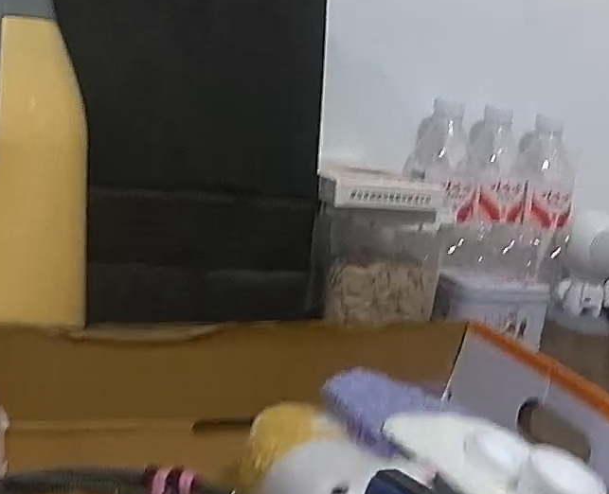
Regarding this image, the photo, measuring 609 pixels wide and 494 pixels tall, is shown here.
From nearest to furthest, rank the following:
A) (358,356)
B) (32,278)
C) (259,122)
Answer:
(32,278)
(358,356)
(259,122)

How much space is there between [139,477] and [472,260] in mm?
479

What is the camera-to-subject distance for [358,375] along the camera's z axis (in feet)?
1.109

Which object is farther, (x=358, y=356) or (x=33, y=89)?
(x=358, y=356)

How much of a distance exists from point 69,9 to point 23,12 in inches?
5.13

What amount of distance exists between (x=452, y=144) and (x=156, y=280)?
13.29 inches

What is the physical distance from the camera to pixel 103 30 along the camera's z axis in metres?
0.533

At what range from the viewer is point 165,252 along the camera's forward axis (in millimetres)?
567

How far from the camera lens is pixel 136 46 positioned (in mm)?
541

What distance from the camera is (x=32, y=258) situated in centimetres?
41.0

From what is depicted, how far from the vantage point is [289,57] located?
55.8 centimetres

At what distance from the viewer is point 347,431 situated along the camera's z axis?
309 millimetres

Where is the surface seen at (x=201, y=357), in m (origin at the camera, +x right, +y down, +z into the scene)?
(-0.060, 0.065, 0.410)

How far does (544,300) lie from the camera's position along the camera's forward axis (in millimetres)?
652

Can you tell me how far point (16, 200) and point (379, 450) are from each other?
257mm

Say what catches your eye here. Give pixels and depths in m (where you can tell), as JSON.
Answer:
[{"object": "white mask", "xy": [495, 466], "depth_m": 0.288}, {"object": "black cable", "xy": [88, 485]}, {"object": "purple pouch", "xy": [382, 409], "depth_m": 0.313}, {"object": "black paper bag", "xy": [202, 144], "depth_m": 0.562}]

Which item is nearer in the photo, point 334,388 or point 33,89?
point 334,388

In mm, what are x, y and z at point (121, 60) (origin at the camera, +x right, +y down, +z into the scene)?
(-141, -152, 540)
